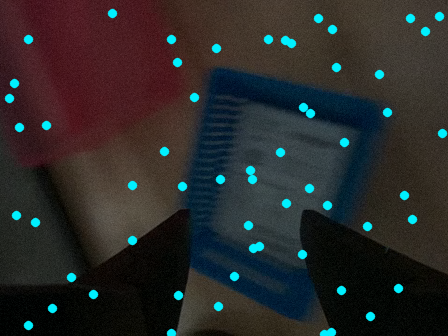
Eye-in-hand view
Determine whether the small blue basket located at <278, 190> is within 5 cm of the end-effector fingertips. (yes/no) No
